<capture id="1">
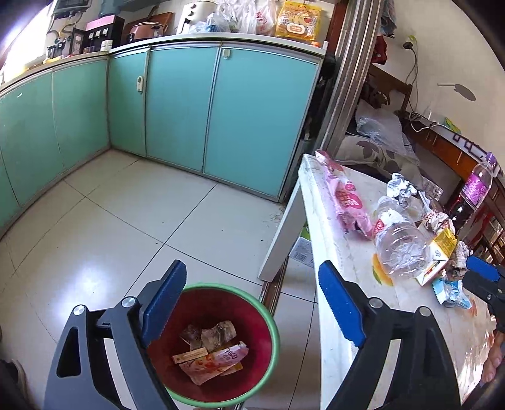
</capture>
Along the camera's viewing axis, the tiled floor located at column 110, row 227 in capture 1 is sixty-seven centimetres out.
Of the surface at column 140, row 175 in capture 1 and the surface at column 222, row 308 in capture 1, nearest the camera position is the surface at column 222, row 308 in capture 1.
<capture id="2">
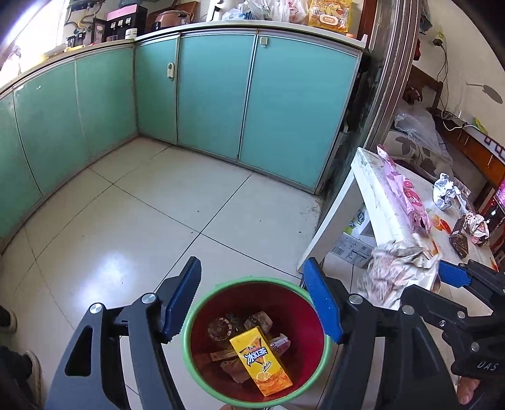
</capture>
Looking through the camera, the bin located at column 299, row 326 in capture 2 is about thirty-six centimetres away.
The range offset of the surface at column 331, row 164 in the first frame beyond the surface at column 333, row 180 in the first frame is four centimetres.
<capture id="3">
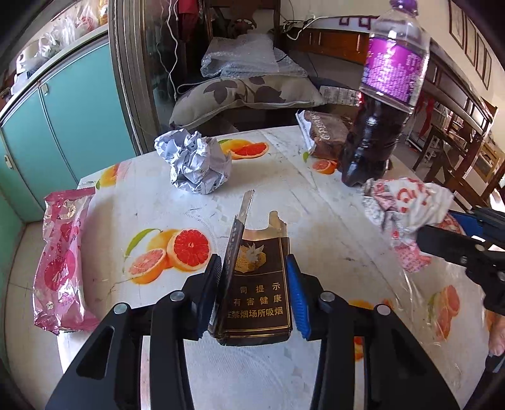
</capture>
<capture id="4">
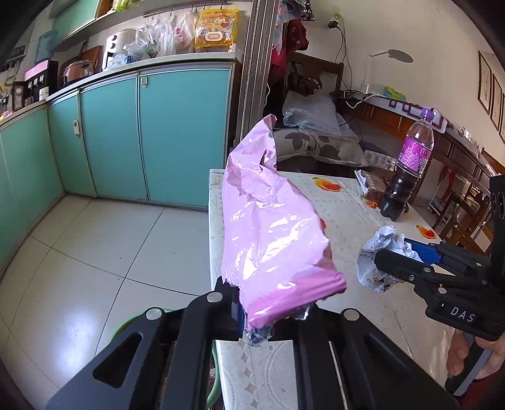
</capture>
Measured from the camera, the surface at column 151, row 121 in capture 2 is one hundred six centimetres away.
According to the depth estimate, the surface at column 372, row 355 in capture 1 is four centimetres from the camera.
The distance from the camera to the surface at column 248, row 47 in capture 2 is sixty centimetres.
